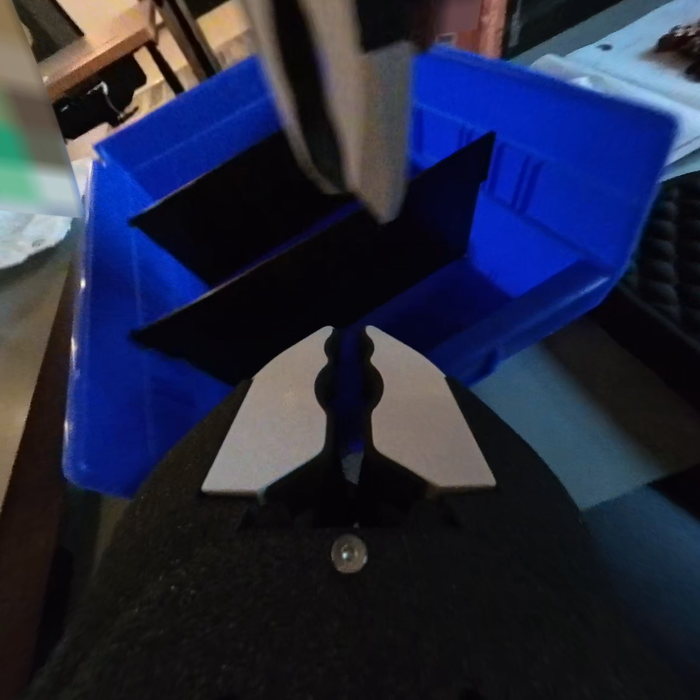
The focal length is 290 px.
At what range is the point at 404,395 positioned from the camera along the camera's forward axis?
8.8cm

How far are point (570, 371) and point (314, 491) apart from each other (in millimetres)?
156

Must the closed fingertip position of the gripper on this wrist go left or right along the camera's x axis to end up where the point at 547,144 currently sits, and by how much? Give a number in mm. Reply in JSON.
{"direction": "right", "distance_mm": 84}

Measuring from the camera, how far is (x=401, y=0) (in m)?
0.07

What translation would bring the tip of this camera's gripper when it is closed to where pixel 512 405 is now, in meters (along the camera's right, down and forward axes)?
(0.088, 0.039, 0.015)

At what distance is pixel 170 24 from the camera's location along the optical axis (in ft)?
4.97

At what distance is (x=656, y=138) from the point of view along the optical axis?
0.09 m

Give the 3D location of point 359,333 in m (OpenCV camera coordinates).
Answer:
(0.006, -0.012, 0.201)

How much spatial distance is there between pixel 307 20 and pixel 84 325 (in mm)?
150

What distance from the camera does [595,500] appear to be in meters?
0.13

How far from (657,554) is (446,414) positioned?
0.15 m

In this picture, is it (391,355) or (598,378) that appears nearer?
(391,355)

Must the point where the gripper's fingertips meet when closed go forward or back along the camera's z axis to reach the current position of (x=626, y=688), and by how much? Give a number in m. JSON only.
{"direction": "back", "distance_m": 0.107}

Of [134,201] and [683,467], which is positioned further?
[134,201]

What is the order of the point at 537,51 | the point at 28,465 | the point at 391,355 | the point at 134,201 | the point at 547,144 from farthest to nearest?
the point at 537,51 → the point at 134,201 → the point at 28,465 → the point at 547,144 → the point at 391,355

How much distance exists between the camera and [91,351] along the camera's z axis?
12.1 cm

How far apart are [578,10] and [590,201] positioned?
369mm

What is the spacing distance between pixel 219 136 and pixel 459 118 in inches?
8.29

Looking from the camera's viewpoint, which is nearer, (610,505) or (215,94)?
(610,505)

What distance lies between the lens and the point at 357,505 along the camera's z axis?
0.513 feet

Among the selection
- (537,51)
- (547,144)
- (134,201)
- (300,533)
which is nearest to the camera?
(300,533)

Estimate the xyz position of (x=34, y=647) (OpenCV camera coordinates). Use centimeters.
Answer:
(-16.8, 15.8, 15.6)

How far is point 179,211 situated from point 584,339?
0.897 feet

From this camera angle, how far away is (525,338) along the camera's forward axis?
0.13 meters

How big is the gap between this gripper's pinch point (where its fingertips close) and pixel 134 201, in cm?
22.5

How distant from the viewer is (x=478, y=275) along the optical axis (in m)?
0.19

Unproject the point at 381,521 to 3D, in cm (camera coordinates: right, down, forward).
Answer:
(1.6, 8.6, 14.8)
